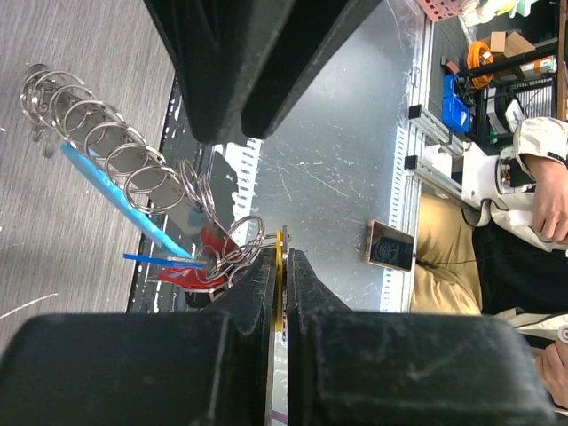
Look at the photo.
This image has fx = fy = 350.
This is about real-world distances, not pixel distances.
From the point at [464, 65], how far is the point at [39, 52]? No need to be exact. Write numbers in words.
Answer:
Three hundred fifty-five centimetres
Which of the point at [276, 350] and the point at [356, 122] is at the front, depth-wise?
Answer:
The point at [276, 350]
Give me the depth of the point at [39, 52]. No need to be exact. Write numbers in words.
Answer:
Thirty centimetres
